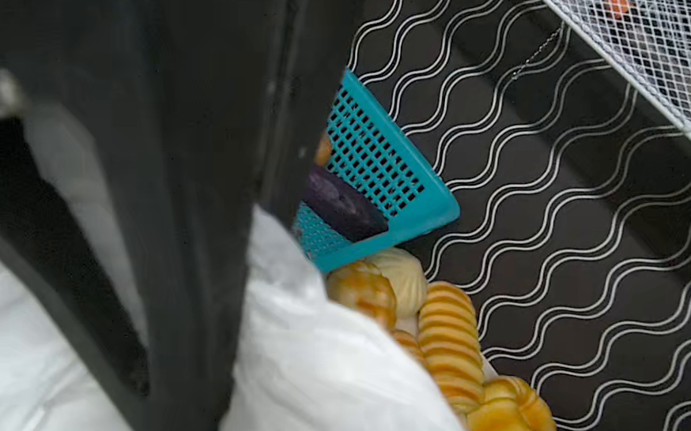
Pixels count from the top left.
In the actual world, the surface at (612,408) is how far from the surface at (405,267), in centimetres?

about 23.8 cm

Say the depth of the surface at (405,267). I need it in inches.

about 23.8 in

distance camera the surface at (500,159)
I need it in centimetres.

about 62.0 cm

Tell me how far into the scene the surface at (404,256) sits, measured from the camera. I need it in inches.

about 24.2 in

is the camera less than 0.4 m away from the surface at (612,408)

no

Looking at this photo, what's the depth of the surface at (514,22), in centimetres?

about 59.8 cm

